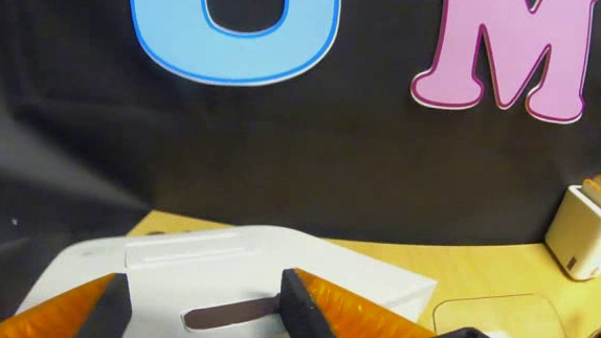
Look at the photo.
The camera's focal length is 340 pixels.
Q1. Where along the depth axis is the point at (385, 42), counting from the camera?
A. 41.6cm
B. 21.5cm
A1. A

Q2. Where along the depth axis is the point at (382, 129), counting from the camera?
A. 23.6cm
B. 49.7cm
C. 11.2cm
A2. B

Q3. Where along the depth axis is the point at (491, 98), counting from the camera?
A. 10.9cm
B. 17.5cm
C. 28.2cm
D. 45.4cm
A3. D

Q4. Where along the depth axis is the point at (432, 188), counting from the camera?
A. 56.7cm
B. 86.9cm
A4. A

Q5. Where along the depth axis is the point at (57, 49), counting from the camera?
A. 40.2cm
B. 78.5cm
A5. A

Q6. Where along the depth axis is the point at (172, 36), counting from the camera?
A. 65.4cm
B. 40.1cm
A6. B

